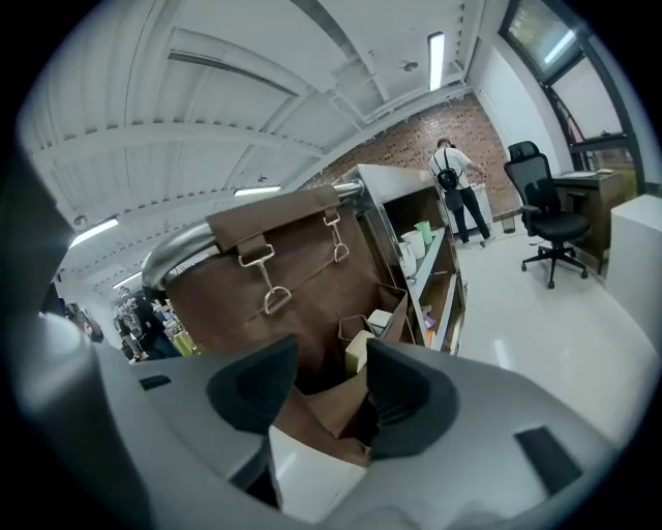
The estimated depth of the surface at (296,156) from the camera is 3.141 m.
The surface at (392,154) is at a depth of 2.654 m.
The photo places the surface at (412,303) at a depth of 0.290 m.
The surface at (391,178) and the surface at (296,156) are 3.734 m apart.
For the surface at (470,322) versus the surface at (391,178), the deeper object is the surface at (470,322).
